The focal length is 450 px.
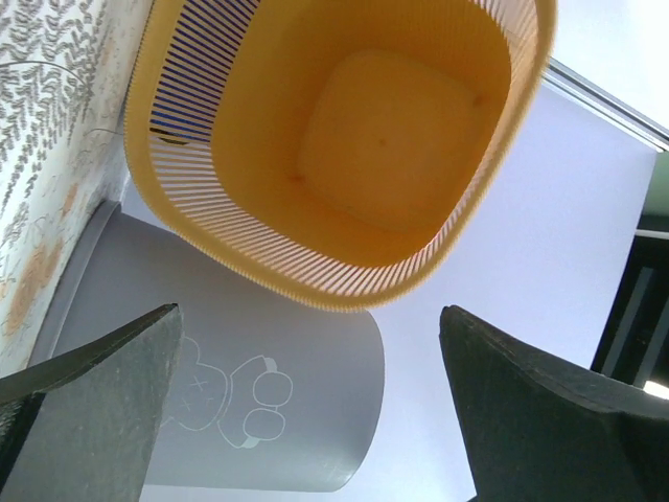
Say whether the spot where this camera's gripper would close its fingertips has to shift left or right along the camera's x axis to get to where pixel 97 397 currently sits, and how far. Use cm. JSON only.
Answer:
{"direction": "left", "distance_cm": 4.1}

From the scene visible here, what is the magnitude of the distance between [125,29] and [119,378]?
0.215 metres

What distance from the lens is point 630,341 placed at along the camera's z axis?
278.5cm

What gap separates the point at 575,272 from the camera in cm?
95.8

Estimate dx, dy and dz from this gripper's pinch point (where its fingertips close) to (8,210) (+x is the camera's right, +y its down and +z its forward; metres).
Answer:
(-0.108, -0.035, 0.005)

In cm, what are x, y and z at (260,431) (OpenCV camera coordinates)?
(-5.9, 14.3, 35.1)

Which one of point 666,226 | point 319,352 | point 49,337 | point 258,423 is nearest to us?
point 49,337

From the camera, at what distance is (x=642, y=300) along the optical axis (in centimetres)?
277.7

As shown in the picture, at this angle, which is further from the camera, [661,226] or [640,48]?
[661,226]

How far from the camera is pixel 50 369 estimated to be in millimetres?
87

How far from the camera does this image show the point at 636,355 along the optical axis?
8.958 ft

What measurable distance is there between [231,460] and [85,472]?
286 mm

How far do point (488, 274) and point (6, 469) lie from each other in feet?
2.846

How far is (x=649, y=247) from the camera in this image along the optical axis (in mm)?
2665

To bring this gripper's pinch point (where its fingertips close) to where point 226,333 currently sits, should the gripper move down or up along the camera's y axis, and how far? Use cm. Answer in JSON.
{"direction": "down", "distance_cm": 4.5}

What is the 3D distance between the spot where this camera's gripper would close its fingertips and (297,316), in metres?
0.264

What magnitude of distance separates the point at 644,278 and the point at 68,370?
334.7 cm

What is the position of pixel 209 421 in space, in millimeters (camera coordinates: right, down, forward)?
(-94, 129, 332)

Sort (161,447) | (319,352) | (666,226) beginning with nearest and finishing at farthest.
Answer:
(161,447) < (319,352) < (666,226)

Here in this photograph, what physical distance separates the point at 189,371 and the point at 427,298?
0.562 metres

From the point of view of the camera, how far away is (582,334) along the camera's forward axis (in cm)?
100.3

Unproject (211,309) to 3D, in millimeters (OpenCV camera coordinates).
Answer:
(-100, 47, 360)

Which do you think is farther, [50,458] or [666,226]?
[666,226]

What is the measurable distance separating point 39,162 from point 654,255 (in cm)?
321.5

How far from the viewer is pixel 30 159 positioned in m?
0.159

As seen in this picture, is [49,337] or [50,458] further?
[49,337]

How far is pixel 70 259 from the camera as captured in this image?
0.314 metres
